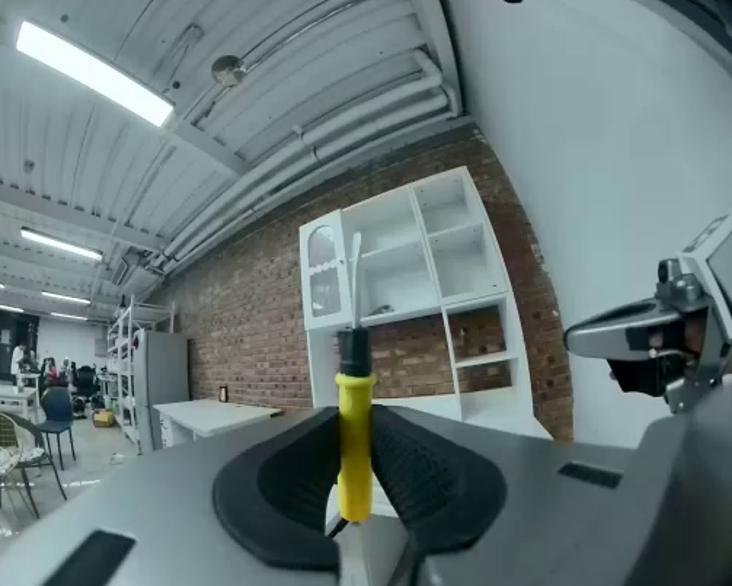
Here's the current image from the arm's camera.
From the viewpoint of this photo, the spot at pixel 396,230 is 135 centimetres away.
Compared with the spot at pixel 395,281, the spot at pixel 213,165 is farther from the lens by 20 centimetres.
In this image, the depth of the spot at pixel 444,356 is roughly 115 centimetres.
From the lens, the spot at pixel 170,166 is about 151 centimetres away.
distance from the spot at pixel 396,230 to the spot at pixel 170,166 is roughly 222 centimetres
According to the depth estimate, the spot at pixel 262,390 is 161 centimetres from the camera.
